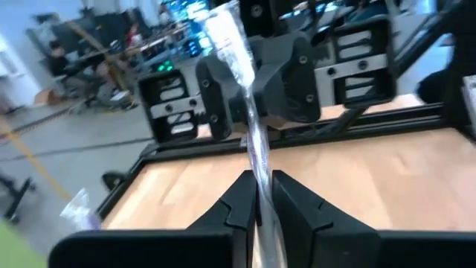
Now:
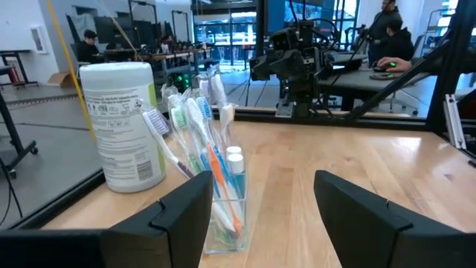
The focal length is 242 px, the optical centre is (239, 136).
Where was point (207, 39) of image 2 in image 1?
[181, 14]
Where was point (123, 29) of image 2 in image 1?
[86, 31]
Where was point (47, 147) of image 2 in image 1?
[47, 179]
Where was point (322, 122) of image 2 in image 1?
[300, 142]
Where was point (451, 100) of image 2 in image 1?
[473, 85]
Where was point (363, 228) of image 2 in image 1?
on the gripper
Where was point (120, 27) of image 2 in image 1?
[83, 29]
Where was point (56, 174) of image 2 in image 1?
[59, 207]
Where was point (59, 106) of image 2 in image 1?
[51, 127]
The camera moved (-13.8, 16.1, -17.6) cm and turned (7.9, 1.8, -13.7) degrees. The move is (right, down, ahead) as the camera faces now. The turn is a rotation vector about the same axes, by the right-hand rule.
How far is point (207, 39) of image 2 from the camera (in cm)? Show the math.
In image 1: (181, 14)
Lens distortion: small
Without the rotation = (181, 14) rotated by (-7.9, -1.8, 13.7) degrees = (202, 42)
Parallax in x = 202 - 207 = -5 px, too small to triangulate
Depth by eye: about 526.1 cm
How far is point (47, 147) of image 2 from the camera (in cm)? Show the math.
In image 1: (47, 179)
Lens distortion: small
Without the rotation = (47, 179) rotated by (-7.9, -1.8, 13.7) degrees = (21, 165)
Parallax in x = 21 - 47 = -26 px
Pixels from centre = 21 - 239 = -218 px
Depth = (focal length * move right - pixels from centre * move ahead) / parallax = (242 * (-13.8) - (-218) * (-17.6)) / (-26) = (-3339.6 - 3836.8) / (-26) = -7176.4 / (-26) = 276.0 cm
